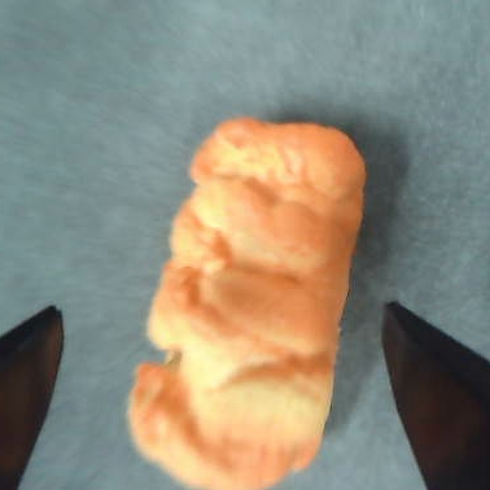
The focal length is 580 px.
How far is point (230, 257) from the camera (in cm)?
16.7
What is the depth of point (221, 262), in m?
0.165
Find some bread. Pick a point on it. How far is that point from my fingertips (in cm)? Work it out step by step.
Where the fingertips would meet: pixel (226, 323), depth: about 12.3 cm
Bread: pixel (250, 296), depth: about 15.7 cm
Ahead = object depth - fingertip depth = 15.7 - 12.3 = 3.4 cm
Right of the fingertips: about 0.7 cm
Down from the fingertips: about 0.1 cm
Total distance = sqrt(ahead^2 + right^2 + down^2) = sqrt(3.4^2 + 0.7^2 + 0.1^2) = 3.5 cm
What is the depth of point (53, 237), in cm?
23.0
